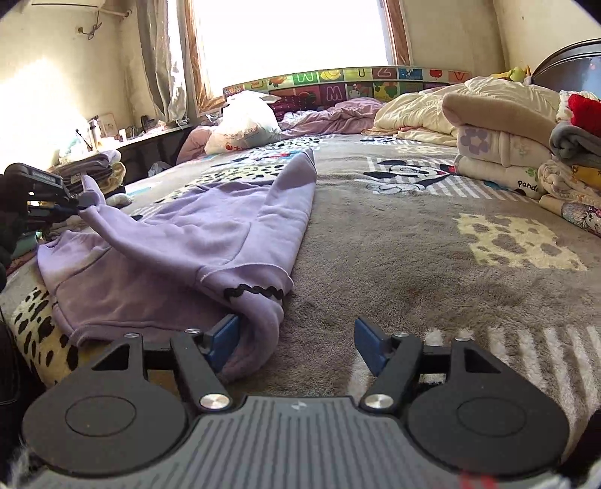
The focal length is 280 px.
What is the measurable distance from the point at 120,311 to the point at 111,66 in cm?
260.1

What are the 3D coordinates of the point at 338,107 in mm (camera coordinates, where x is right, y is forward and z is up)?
(216, 1310, 763)

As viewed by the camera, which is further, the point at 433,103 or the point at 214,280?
the point at 433,103

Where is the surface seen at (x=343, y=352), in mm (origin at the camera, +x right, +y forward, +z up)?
(30, 169, -62)

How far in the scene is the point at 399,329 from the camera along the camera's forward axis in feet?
0.579

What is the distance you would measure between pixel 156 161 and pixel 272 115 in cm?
134.8

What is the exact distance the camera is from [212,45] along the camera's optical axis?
63.51 inches

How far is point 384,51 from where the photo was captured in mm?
1471

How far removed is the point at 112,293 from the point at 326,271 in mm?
215

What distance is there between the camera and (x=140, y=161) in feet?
6.706

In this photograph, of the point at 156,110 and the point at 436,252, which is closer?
the point at 436,252

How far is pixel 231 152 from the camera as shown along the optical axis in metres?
1.215

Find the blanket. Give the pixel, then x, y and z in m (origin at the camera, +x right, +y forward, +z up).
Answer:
(394,263), at (0.087, 0.238, -0.009)

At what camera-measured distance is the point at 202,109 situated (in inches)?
72.43

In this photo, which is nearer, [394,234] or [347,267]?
[347,267]

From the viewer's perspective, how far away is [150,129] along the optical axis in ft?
5.559

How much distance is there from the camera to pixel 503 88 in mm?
661

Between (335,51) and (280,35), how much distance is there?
1.348ft
